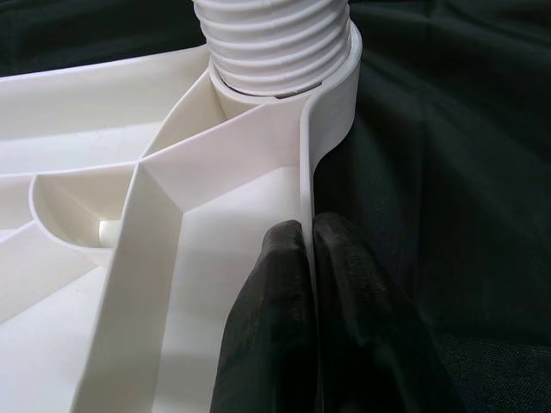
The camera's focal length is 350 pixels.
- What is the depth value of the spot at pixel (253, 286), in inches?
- ~2.7 inches.
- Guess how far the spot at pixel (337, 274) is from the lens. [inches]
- ~2.6 inches.
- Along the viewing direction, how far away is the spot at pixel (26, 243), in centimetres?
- ~14.1 centimetres.
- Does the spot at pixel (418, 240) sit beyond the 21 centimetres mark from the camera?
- No.
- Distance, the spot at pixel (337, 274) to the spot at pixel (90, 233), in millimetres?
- ~137 millimetres.
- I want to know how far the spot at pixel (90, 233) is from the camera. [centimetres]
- ~16.2 centimetres.
